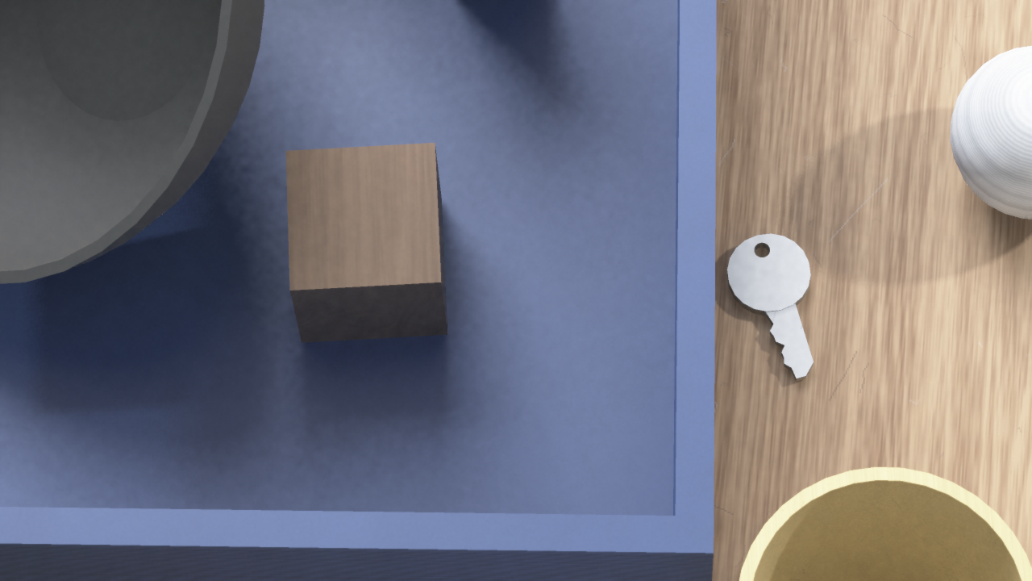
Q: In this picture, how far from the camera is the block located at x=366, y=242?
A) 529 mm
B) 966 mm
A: B
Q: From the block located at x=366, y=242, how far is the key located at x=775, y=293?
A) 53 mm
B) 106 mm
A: B
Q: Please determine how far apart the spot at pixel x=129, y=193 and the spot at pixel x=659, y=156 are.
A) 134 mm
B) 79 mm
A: A
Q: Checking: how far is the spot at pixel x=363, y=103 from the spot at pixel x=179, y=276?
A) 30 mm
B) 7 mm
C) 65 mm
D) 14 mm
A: C
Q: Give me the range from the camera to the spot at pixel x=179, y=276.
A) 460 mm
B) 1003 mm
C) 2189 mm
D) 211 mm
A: B
